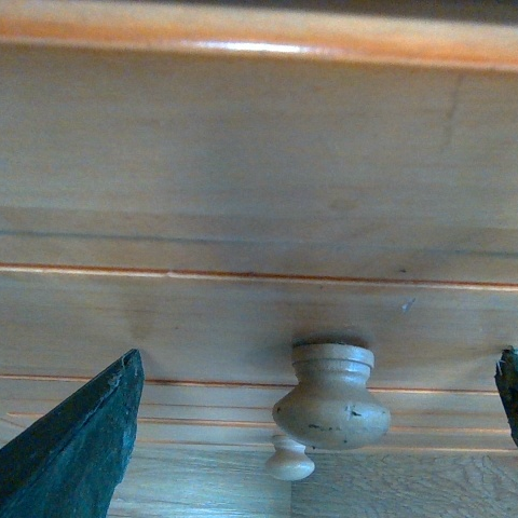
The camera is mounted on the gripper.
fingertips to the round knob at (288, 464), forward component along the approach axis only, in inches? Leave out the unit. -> 2.3
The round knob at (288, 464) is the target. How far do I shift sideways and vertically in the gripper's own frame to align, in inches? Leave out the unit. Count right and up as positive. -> -0.1, -4.9
